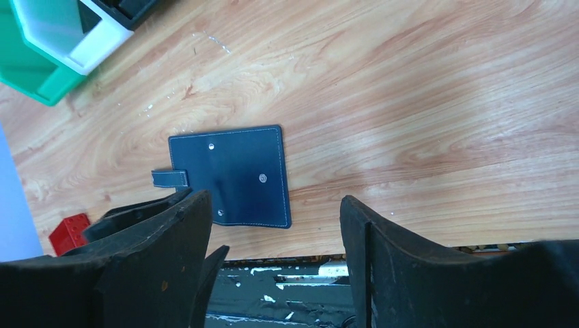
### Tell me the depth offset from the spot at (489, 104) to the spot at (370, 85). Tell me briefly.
by 37 millimetres

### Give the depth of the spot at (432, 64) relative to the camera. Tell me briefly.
Estimated at 210 millimetres.

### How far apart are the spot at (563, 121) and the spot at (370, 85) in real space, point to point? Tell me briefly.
About 123 millimetres, straight-line.

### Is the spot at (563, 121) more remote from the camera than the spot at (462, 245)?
No

